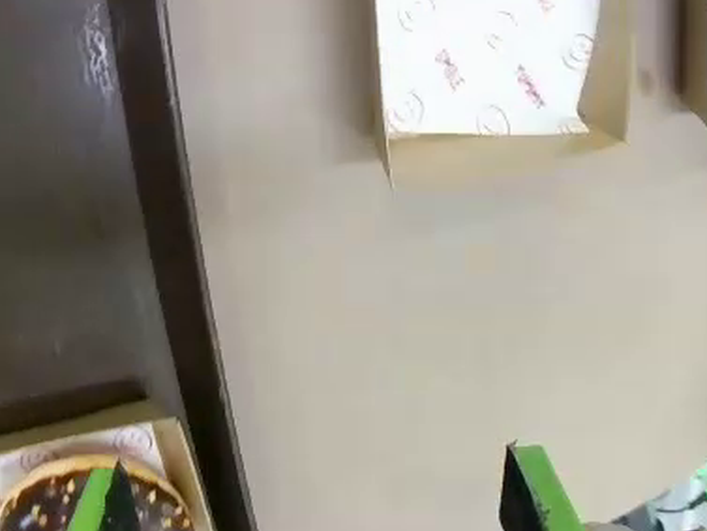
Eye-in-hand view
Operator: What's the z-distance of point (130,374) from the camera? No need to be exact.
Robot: Approx. 28 cm
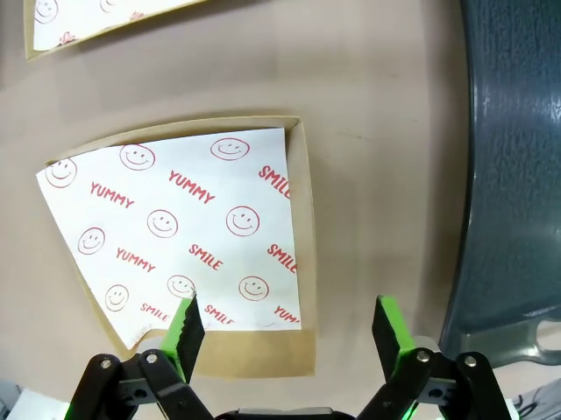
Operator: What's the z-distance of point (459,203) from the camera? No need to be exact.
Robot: Approx. 16 cm
